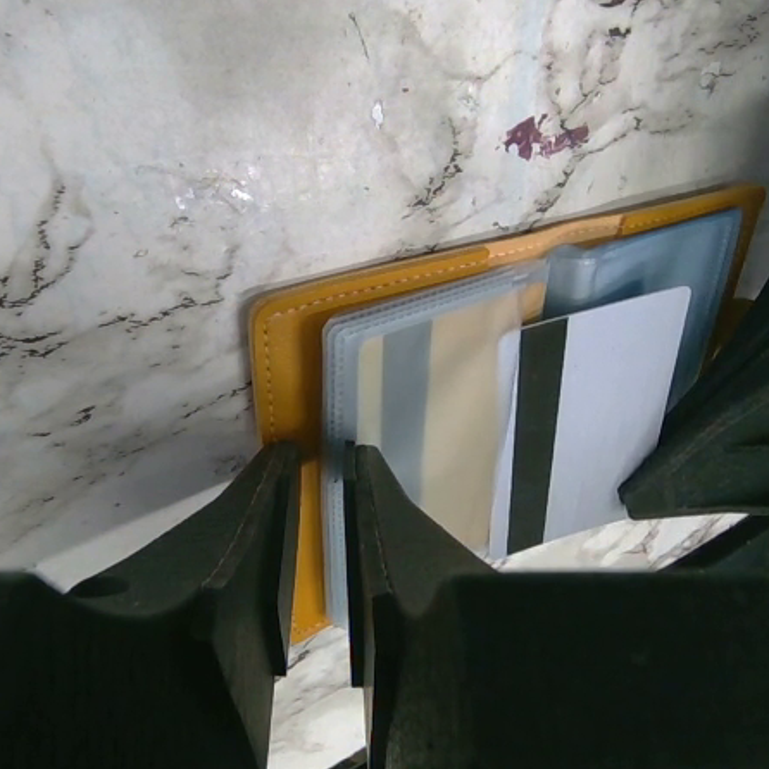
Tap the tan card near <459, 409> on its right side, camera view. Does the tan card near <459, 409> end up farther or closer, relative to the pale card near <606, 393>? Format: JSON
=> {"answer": "farther"}
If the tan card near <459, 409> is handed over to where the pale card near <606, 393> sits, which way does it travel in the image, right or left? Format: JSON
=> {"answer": "right"}
